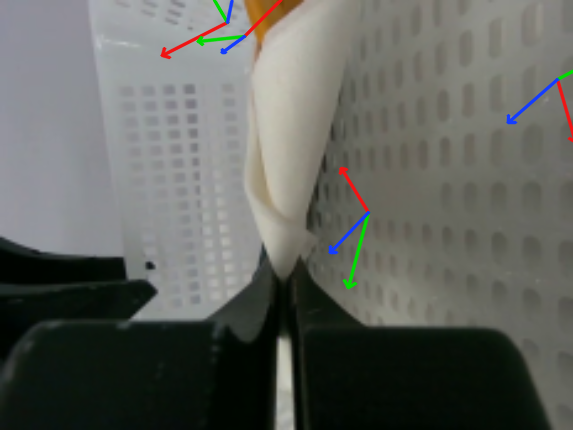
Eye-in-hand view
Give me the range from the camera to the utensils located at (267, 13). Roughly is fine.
11cm.
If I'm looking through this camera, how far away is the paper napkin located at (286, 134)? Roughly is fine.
11cm.
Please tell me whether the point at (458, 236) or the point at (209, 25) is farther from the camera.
The point at (209, 25).
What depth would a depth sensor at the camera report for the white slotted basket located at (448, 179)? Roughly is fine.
11cm.
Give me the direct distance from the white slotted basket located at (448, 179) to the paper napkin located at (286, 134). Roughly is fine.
5cm.
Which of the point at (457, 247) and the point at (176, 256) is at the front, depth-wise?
The point at (457, 247).
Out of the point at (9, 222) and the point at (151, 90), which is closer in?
The point at (151, 90).
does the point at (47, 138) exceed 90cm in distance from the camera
No.
